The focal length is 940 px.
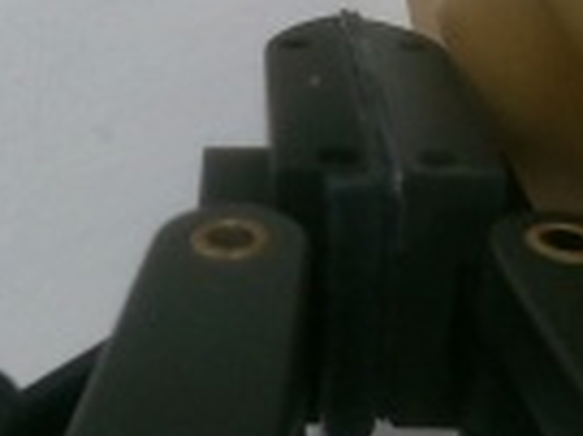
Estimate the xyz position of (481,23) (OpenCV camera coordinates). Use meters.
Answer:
(0.019, -0.020, 0.094)

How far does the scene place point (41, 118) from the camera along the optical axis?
0.128 meters

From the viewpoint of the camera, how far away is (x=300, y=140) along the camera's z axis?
3.64 inches

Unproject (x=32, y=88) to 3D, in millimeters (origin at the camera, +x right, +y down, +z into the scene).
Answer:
(-36, -18, 129)

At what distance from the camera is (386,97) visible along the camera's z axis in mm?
97

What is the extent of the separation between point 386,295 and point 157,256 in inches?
0.91

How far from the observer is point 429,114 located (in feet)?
0.308

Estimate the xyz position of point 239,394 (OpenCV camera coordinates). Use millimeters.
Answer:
(-4, 12, 63)

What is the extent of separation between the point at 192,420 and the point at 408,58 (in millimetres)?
57

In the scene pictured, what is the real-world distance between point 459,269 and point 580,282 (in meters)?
0.014

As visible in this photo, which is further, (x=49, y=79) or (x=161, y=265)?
(x=49, y=79)

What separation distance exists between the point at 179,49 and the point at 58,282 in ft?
0.118

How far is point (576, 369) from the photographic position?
0.066m

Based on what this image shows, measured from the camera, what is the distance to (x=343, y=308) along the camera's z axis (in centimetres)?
8.9

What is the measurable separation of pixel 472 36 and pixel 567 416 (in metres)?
0.044

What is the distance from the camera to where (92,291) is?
0.120m

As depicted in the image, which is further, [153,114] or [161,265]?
[153,114]

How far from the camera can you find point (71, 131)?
12.7cm

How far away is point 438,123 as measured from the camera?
0.092 meters
